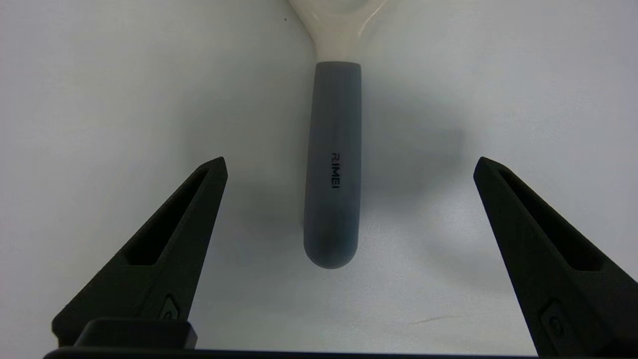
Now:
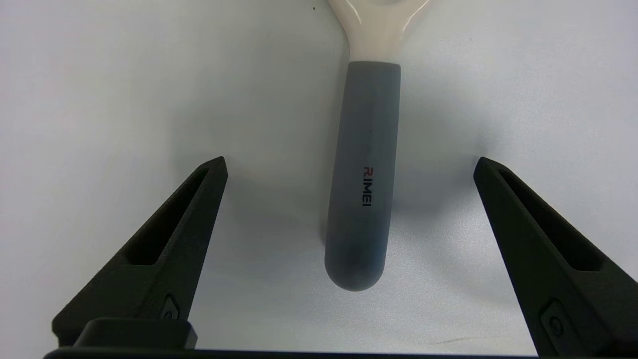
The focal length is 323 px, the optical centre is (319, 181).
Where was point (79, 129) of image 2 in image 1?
[83, 135]
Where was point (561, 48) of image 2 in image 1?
[515, 49]
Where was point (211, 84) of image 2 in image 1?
[202, 91]
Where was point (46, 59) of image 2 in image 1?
[55, 73]
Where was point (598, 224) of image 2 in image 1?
[562, 208]
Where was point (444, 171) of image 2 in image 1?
[416, 163]
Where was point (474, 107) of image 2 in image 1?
[440, 104]
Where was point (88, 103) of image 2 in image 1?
[92, 112]
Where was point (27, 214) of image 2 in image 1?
[36, 214]
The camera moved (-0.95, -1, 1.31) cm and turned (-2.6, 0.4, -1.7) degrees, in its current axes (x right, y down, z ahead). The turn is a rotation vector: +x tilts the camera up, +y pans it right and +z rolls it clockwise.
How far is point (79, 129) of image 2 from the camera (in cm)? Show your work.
In image 1: (83, 135)
Lens distortion: small
Corrected for the turn = (83, 135) rotated by (2.6, -0.4, 1.7) degrees = (79, 113)
Shift in y = 113 - 129 = -16 px
Pixels from centre = 113 - 181 = -68 px
Depth = (focal length × move down - pixels from centre × move ahead) / shift = (323 × (-1) - (-68) × 1.31) / (-16) = (-323 - (-89.08)) / (-16) = -233.92 / (-16) = 14.6 cm
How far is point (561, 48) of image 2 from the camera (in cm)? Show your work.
In image 1: (515, 49)
Lens distortion: small
Corrected for the turn = (515, 49) rotated by (2.6, -0.4, 1.7) degrees = (520, 38)
Shift in x = 520 - 561 = -41 px
Pixels from centre = 520 - 319 = 201 px
Depth = (focal length × move right - pixels from centre × move ahead) / shift = (323 × (-0.95) - 201 × 1.31) / (-41) = (-306.85 - 263.31) / (-41) = -570.16 / (-41) = 13.9 cm
